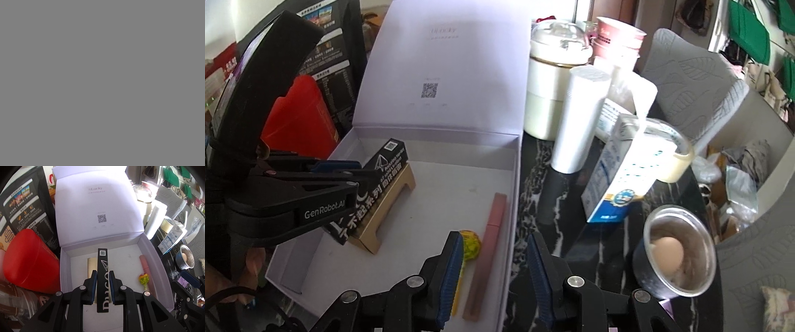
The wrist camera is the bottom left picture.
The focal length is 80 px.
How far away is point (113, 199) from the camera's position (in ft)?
0.539

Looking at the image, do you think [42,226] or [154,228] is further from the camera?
[154,228]

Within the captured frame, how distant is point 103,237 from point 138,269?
0.411ft

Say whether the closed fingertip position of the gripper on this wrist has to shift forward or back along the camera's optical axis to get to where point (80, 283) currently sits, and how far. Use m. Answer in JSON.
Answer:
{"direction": "forward", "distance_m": 0.050}

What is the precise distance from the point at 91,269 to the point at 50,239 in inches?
5.30

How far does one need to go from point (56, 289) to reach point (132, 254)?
223 mm

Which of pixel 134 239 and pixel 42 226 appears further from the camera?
pixel 134 239

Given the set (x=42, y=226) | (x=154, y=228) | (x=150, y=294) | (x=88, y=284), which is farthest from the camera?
(x=154, y=228)

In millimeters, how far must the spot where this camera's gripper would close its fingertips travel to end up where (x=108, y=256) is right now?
91

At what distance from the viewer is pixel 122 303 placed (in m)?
0.068

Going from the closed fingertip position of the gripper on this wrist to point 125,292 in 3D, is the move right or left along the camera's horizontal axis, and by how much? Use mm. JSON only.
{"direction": "right", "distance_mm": 24}

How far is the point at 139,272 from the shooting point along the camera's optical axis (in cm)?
19.0

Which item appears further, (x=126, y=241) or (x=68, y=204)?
(x=126, y=241)

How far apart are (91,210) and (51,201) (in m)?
0.105

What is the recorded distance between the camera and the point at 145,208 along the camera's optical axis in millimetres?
188

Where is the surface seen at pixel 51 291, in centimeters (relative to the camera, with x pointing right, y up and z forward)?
(-11.3, -8.8, 13.2)

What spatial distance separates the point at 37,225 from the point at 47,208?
4.5 centimetres

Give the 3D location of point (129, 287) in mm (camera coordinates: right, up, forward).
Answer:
(66, -86, 173)

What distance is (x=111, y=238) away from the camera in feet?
0.621

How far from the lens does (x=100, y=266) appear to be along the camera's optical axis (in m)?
0.131

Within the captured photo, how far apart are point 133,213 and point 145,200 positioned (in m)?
0.072

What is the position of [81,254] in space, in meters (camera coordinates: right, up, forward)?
(-0.059, -0.007, 0.217)

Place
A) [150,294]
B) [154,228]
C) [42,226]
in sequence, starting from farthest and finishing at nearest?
[154,228] > [42,226] > [150,294]

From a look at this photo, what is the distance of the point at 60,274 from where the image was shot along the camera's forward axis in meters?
0.136

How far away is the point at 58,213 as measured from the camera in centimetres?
15.5

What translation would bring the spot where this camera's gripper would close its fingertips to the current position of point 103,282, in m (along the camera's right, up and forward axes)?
(0.002, -0.012, -0.012)

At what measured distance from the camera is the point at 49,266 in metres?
0.115
